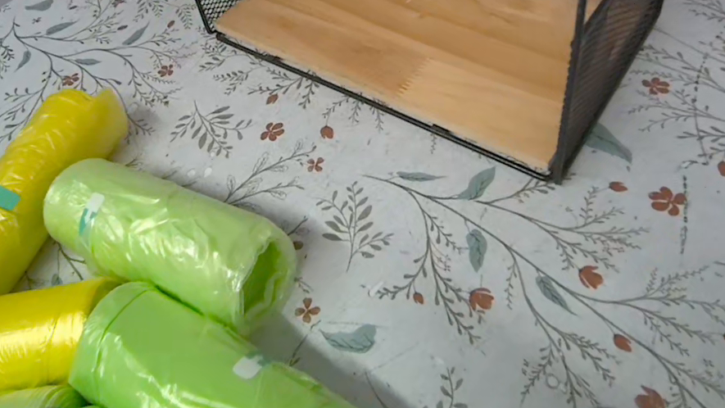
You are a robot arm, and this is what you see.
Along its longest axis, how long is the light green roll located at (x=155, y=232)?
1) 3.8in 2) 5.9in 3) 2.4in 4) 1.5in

2

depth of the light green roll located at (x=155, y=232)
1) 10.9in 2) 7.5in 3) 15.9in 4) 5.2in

1

